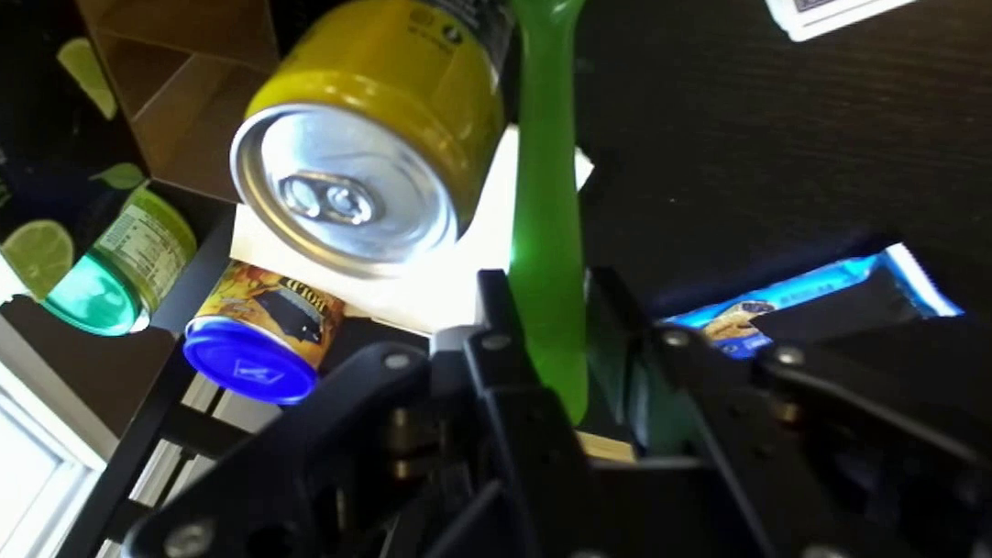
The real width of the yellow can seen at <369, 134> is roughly 5.2 cm.
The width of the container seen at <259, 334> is 7.6 cm.
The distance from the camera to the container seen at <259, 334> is 38.6 cm.
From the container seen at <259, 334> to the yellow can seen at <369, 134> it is 27.6 cm.
